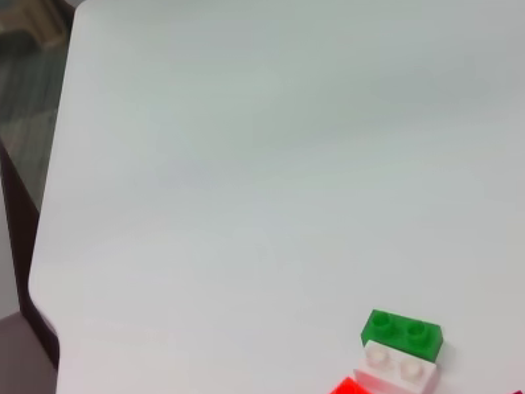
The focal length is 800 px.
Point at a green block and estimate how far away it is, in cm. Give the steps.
Location: (415, 337)
Opposite edges: (365, 325), (440, 345)
Size in pixels = sqrt((440 - 365)^2 + (345 - 325)^2) = 78 px
Physical size ≈ 3.3 cm
Depth = focal length * physical size / size in pixels = 800 * 3.3 / 78 = 33.8 cm
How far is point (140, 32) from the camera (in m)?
0.67
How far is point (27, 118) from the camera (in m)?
2.10
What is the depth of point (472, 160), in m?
0.43
